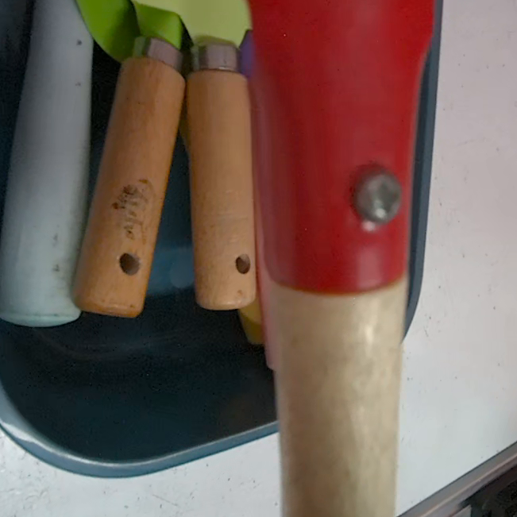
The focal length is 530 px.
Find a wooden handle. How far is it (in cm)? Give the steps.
Location: (110, 283)
Endpoints: (104, 314), (156, 59)
Size in pixels = √((156 - 104)² + (314 - 59)²) = 260 px
Physical size ≈ 7.9 cm
Distance = focal length × physical size / size in pixels = 530 × 7.9 / 260 = 16.1 cm
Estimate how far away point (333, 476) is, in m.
0.07
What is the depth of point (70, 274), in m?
0.17
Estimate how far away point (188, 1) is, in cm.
17.9
